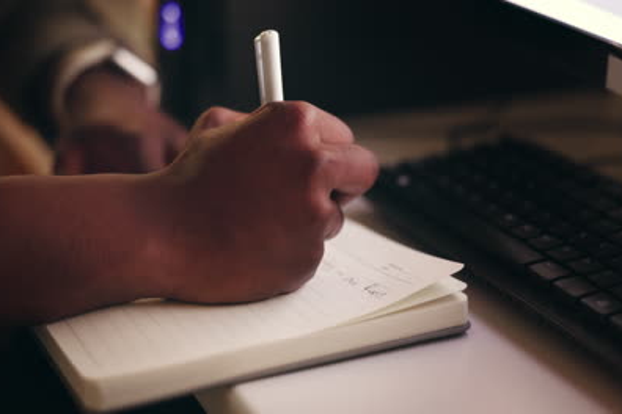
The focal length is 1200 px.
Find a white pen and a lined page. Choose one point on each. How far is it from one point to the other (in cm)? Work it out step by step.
White pen: at (269, 66), depth ≈ 62.9 cm
Lined page: at (230, 328), depth ≈ 58.3 cm
Gap in the image plane ≈ 13.5 cm
Depth gap = 62.9 - 58.3 = 4.6 cm
Total distance = √(gap in the image plane² + depth gap²) = √(13.5² + 4.6²) = 14.3 cm
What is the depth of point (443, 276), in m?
0.613
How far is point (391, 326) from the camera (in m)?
0.592
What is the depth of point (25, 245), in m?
0.590
